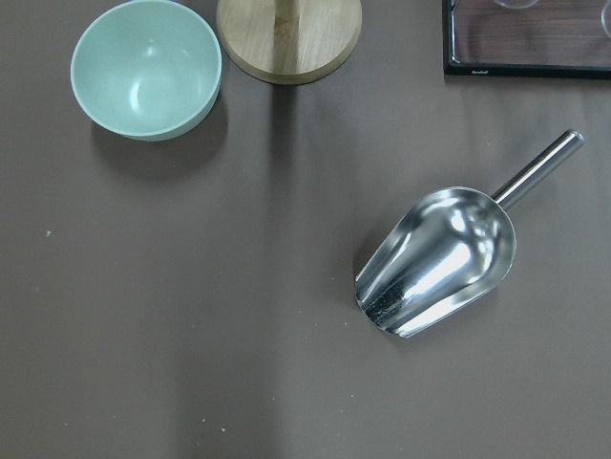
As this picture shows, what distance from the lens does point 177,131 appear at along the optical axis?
0.396m

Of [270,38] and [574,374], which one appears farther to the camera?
[270,38]

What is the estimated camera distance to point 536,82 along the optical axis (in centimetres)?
45.4

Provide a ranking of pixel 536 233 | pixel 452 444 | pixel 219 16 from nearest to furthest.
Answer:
pixel 452 444, pixel 536 233, pixel 219 16

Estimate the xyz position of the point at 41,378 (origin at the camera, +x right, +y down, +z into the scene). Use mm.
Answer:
(-241, 136, 400)

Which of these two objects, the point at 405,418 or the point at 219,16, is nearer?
the point at 405,418

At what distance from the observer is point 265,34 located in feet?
1.478

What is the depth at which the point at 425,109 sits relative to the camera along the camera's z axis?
1.472 feet

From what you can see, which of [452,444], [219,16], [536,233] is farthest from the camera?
[219,16]

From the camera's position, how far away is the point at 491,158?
43.9 cm

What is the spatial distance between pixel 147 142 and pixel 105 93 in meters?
0.058

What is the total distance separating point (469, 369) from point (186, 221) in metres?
0.298

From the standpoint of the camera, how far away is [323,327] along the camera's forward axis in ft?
1.342

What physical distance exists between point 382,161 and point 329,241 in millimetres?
96

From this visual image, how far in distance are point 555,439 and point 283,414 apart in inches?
9.57

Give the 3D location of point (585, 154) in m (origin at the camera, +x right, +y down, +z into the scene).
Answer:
(0.279, -0.073, 0.440)

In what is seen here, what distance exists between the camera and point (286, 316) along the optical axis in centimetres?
41.1

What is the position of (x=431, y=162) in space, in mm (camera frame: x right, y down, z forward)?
(124, -65, 438)

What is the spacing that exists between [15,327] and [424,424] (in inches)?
15.13

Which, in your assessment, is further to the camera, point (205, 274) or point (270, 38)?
point (270, 38)

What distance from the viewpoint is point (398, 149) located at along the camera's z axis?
1.446ft

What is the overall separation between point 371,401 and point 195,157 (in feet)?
0.936

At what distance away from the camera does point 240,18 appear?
0.454 metres
